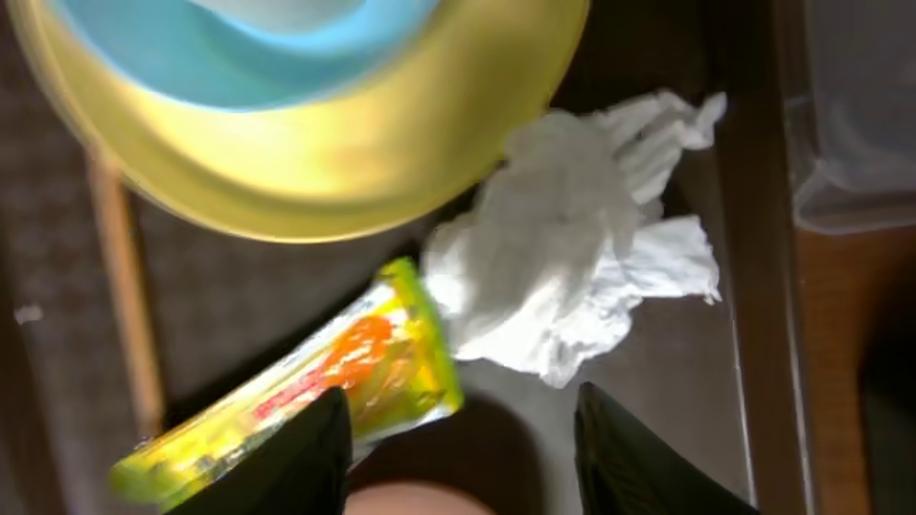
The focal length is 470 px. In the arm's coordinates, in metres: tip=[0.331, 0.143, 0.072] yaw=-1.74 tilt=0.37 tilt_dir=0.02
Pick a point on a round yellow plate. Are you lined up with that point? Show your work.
Round yellow plate: pixel (325, 170)
Where the gripper would land: (467, 349)
Error right in the picture: about -0.051 m
Error up in the picture: about 0.060 m
Picture right, in the arm's axes = (cos(yaw), sin(yaw)) = (cos(-1.74), sin(-1.74)) = (-0.168, -0.986)
Picture up, in the arm's axes = (-sin(yaw), cos(yaw)) = (0.986, -0.168)
Move = error right * picture right + error up * picture up = -0.051 * (-0.168, -0.986) + 0.060 * (0.986, -0.168) = (0.068, 0.040) m
Goal = tip + move = (0.331, 0.143) + (0.068, 0.040) = (0.399, 0.183) m
Distance to move = sqrt(0.068^2 + 0.040^2) = 0.079 m
Lined up (within 0.02 m)? 0.079 >= 0.02, so no
